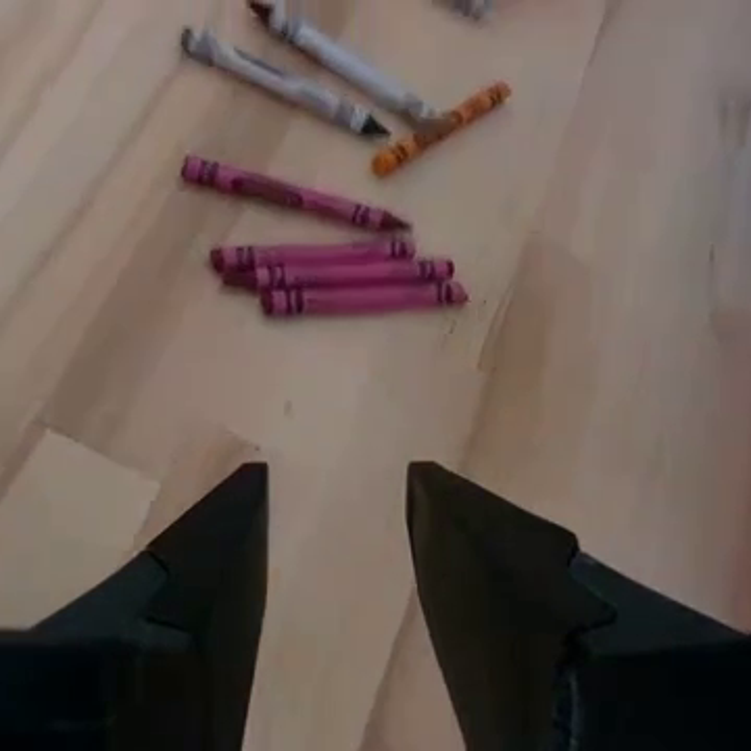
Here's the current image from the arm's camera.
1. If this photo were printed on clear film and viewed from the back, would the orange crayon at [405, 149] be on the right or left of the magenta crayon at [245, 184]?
Left.
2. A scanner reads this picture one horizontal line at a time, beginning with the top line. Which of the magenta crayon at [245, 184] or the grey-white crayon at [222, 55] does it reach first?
The grey-white crayon.
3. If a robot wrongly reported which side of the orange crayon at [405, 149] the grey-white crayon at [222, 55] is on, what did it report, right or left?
Right.
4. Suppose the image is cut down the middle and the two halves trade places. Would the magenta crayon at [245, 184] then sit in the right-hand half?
Yes.
